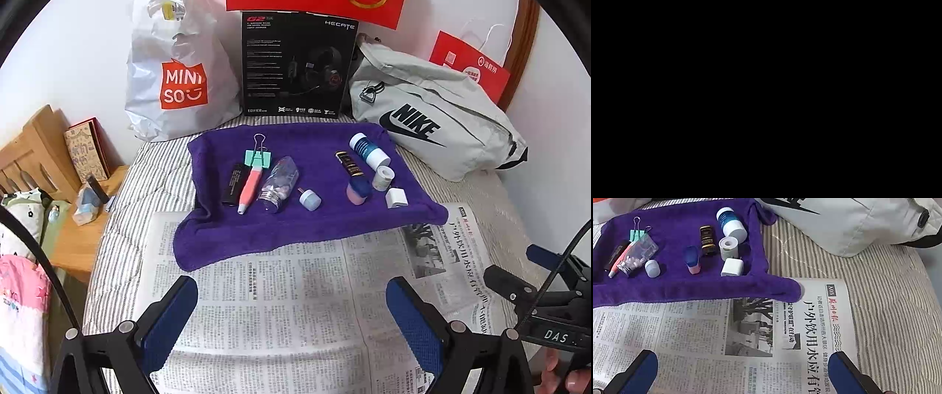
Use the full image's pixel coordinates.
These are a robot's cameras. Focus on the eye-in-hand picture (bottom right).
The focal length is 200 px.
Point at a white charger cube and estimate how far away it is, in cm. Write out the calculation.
Position in the image: (732, 268)
Edge pixels: (722, 267), (743, 267)
Apparent span = 743 − 722 = 21 px
True span ≈ 2.9 cm
Depth = focal length × true span ÷ apparent span = 200 × 2.9 ÷ 21 = 27.6 cm
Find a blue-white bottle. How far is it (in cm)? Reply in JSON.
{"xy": [731, 224], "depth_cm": 32.0}
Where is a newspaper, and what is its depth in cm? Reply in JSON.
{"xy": [707, 382], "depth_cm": 22.2}
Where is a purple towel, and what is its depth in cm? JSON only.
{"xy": [674, 291], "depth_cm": 27.0}
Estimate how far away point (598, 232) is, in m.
0.41
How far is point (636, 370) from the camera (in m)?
0.08
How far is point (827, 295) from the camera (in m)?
0.27
